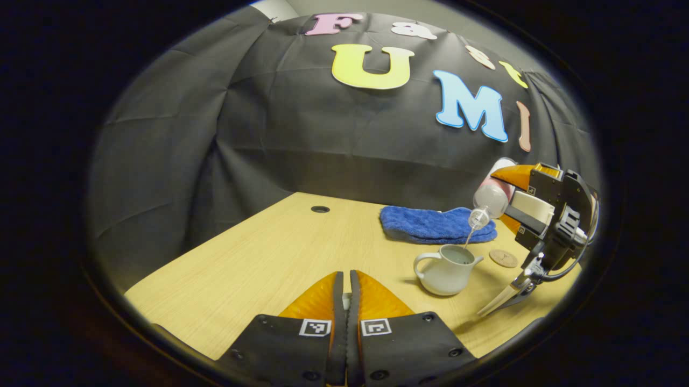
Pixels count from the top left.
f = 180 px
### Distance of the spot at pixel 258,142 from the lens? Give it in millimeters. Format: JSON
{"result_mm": 585}

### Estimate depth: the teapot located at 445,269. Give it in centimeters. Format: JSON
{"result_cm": 18.7}

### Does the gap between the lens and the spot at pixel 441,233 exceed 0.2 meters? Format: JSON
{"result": true}

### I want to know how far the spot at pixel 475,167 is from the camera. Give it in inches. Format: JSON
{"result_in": 21.4}

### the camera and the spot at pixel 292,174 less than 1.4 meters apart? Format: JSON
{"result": true}

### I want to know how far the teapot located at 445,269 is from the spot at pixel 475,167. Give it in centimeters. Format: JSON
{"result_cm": 58.6}

